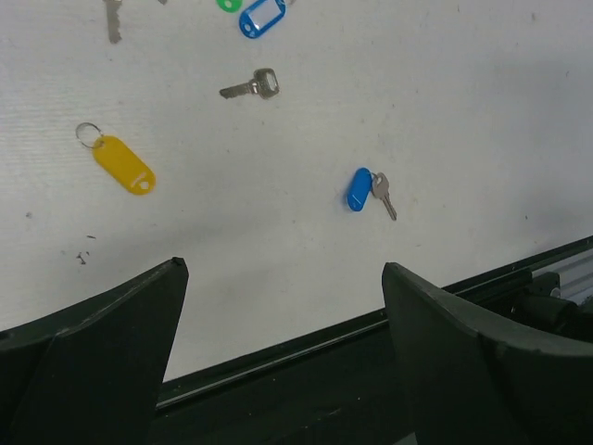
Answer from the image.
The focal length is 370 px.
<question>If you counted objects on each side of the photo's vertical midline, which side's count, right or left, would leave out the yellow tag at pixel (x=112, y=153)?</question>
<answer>right</answer>
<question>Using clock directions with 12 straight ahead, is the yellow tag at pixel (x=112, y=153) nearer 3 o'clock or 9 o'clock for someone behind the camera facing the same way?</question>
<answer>9 o'clock</answer>
